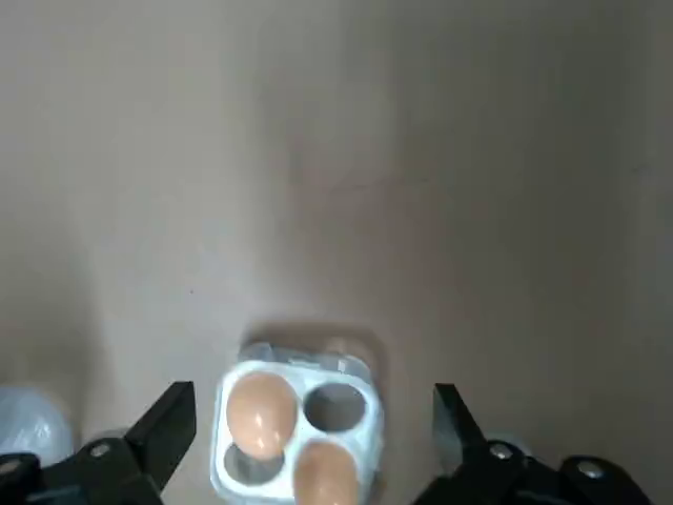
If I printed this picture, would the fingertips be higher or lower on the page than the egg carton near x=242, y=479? higher
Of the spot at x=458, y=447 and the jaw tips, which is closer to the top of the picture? the jaw tips
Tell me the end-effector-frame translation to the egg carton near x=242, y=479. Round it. left: 2 in / down: 4 in / forward: 4 in
